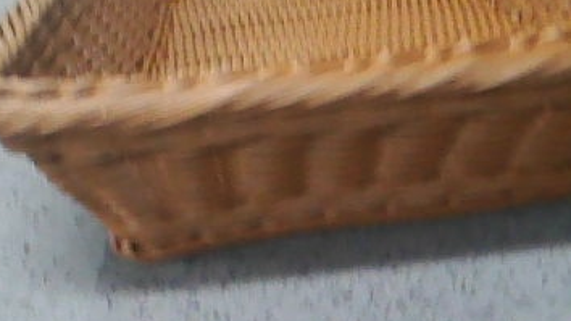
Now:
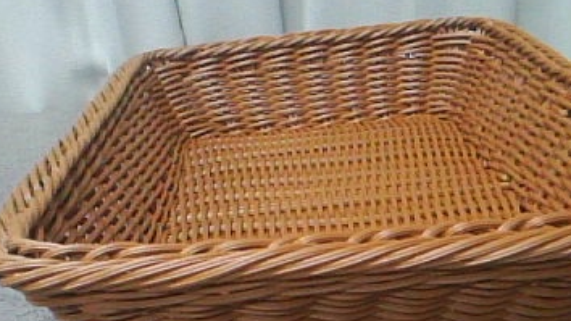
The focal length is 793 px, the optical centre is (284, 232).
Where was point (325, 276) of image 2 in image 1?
[321, 111]
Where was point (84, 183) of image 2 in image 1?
[61, 31]
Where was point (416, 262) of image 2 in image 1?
[420, 88]
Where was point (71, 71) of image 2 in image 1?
out of view
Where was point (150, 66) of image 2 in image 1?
out of view
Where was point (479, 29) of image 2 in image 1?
out of view
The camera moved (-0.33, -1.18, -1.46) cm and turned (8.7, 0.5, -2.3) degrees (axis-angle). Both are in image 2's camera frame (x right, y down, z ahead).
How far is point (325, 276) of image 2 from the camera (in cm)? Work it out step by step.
Same point in image 1: (321, 111)
Lens distortion: small
Corrected for the turn = (321, 111) rotated by (-8.7, -0.5, 2.3) degrees = (316, 234)
Disparity in y = 234 − 276 = -42 px
Pixels from centre = 234 − 232 = 2 px
Depth = (focal length × move down − pixels from centre × move ahead) / disparity = (793 × (-1.18) − 2 × (-1.46)) / (-42) = (-935.74 − (-2.92)) / (-42) = -932.82 / (-42) = 22.2 cm
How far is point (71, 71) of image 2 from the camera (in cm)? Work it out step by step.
Same point in image 1: out of view, so can't triangulate
Depth by eye ≈ 66.3 cm
